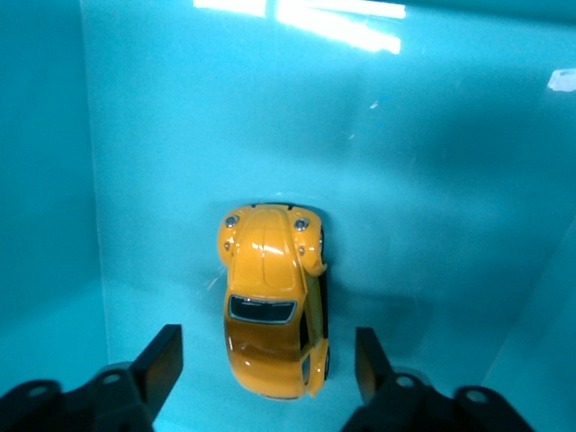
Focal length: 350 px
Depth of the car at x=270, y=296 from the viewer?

0.144 metres

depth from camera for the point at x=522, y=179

0.133 metres

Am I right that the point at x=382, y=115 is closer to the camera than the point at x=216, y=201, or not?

Yes

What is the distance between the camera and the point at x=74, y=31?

0.148 metres

